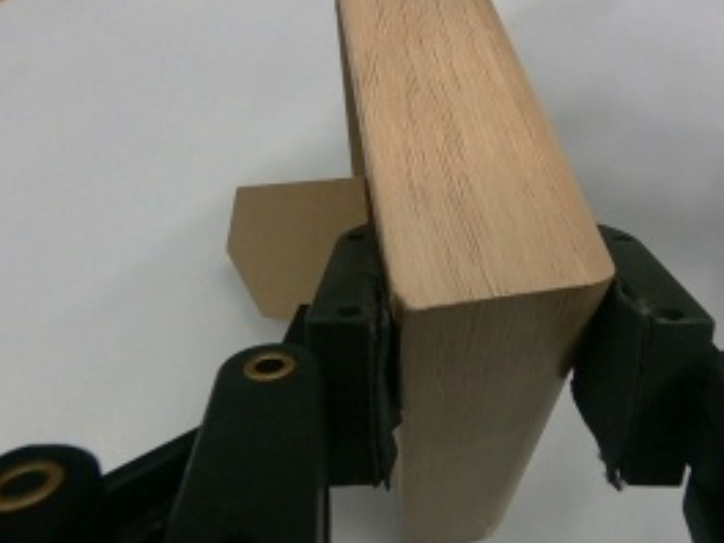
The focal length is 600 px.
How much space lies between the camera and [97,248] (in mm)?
239

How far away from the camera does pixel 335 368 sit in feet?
0.227

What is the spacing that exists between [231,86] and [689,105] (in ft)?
0.713

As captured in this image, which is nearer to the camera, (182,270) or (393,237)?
(393,237)

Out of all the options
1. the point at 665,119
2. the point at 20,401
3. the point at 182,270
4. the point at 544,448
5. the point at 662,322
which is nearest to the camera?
the point at 662,322

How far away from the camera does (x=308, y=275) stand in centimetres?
18.4

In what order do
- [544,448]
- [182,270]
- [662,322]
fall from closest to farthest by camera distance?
1. [662,322]
2. [544,448]
3. [182,270]

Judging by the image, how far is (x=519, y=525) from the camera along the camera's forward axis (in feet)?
0.536

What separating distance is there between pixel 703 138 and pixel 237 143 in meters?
0.206

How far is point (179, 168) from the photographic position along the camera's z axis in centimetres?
26.2

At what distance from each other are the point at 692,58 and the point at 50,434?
0.316 m

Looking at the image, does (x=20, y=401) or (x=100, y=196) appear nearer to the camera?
(x=20, y=401)

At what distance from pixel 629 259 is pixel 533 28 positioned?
267 millimetres

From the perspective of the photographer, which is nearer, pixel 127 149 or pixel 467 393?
pixel 467 393

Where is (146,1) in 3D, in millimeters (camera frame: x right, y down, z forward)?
(-121, -154, 348)

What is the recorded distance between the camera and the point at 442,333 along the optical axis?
6.5 centimetres

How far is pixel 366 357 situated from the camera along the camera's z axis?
68 millimetres

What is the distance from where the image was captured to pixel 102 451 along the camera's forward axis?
0.190 metres

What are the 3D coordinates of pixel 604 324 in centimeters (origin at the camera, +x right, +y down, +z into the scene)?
(3.0, 0.7, 7.0)

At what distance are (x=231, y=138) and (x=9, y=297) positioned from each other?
0.105m

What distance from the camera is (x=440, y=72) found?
0.272ft

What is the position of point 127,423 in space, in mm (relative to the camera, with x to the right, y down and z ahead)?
(-72, 47, 195)
